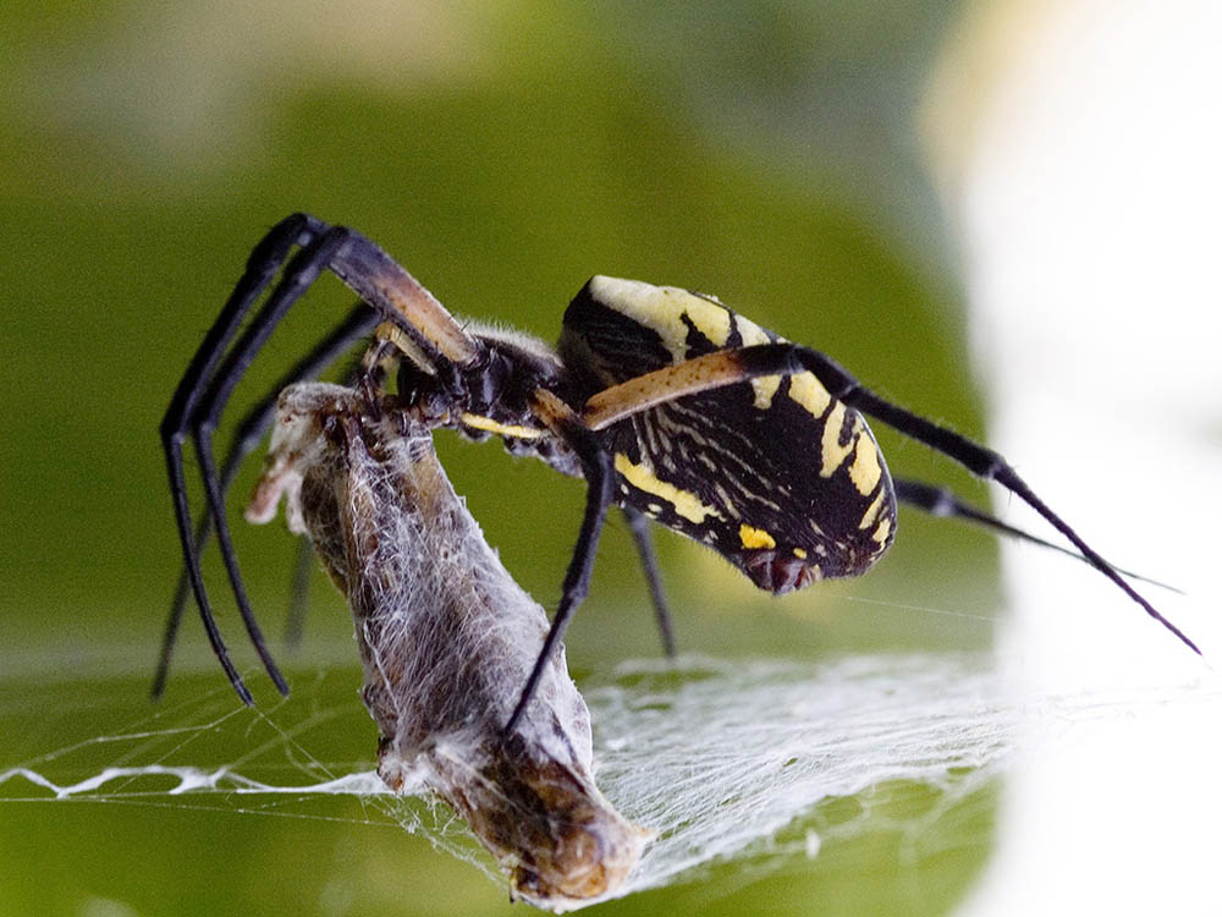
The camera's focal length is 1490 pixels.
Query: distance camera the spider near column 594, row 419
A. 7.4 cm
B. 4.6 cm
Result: A.
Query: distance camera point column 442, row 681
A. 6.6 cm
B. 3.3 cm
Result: A.
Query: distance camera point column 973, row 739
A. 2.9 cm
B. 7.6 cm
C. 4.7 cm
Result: B.
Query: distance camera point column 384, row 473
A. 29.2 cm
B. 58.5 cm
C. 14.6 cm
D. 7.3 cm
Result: D.
